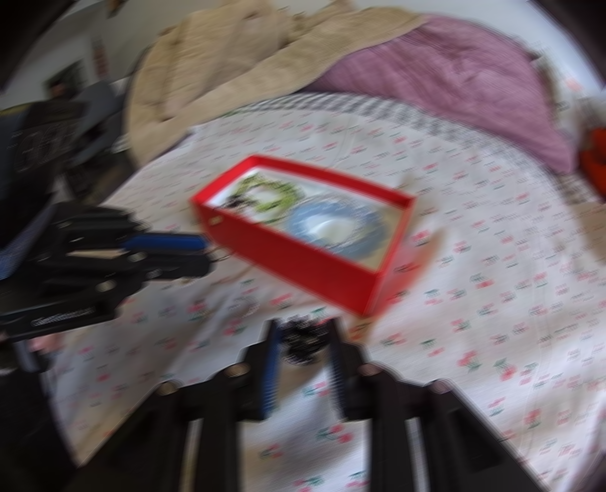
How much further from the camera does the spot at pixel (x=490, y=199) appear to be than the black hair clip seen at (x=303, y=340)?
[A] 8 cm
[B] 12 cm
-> B
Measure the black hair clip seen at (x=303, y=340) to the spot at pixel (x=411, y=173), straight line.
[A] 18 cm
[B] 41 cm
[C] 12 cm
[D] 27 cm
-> D
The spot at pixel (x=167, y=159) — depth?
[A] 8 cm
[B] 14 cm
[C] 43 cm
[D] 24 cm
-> C
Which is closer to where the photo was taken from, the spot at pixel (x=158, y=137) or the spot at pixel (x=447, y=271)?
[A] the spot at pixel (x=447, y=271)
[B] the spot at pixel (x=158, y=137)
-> A
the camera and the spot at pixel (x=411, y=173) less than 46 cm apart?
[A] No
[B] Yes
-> B
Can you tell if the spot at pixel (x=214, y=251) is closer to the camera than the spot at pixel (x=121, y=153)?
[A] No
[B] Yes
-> B
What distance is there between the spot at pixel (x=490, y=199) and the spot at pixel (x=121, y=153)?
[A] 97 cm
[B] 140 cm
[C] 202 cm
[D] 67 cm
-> B
